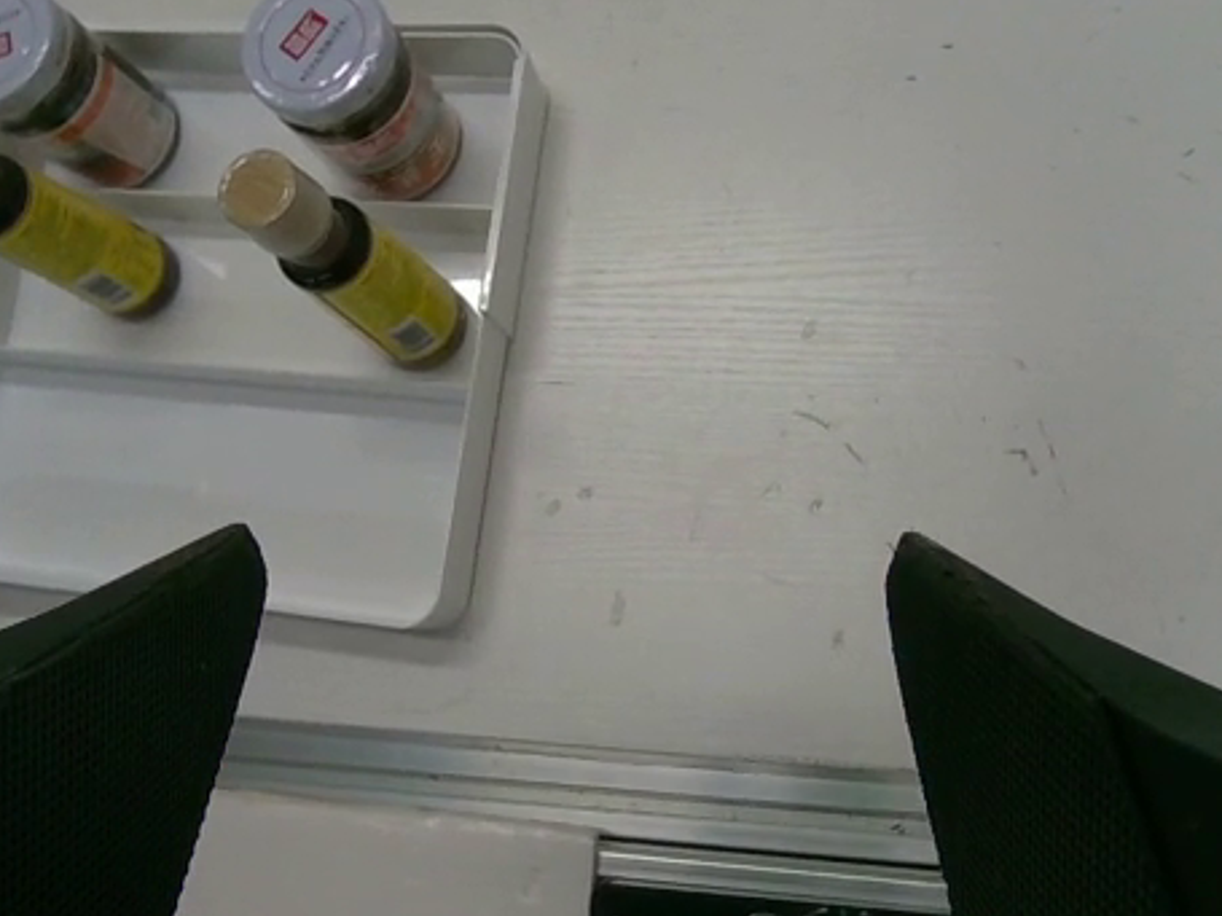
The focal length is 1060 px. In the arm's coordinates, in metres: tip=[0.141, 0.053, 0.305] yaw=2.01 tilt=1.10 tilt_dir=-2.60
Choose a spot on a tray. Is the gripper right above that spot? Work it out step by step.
Tray: at (87, 439)
Going straight down, the gripper lands at: (746, 624)
Gap right in the picture ≈ -0.316 m
Gap up in the picture ≈ 0.088 m
Picture right, in the arm's axes = (cos(yaw), sin(yaw)) = (cos(2.01), sin(2.01)) = (-0.425, 0.905)
Picture up, in the arm's axes = (-sin(yaw), cos(yaw)) = (-0.905, -0.425)
Move = gap right × picture right + gap up × picture up = -0.316 × (-0.425, 0.905) + 0.088 × (-0.905, -0.425) = (0.055, -0.323) m
Goal = tip + move = (0.141, 0.053) + (0.055, -0.323) = (0.196, -0.270) m
Distance to move = √(0.055² + (-0.323)²) = 0.328 m
Lined up (within 0.02 m)? 0.328 ≥ 0.02, so no
